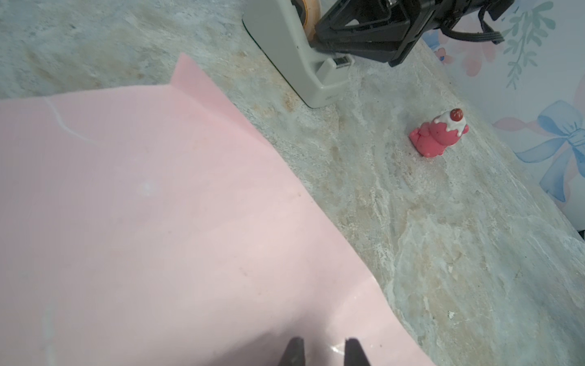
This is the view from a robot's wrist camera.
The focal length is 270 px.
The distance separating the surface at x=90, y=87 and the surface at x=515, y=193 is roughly 50.7 centimetres.
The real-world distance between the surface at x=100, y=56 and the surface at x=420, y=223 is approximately 29.1 centimetres.
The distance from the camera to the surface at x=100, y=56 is 21.0 centimetres.
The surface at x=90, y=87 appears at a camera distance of 19.6 centimetres.
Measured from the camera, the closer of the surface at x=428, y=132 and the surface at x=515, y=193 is the surface at x=428, y=132.
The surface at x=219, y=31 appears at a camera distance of 27.2 centimetres.
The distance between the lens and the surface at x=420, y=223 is 26.2 centimetres.
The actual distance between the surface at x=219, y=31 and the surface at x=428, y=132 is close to 23.9 centimetres.
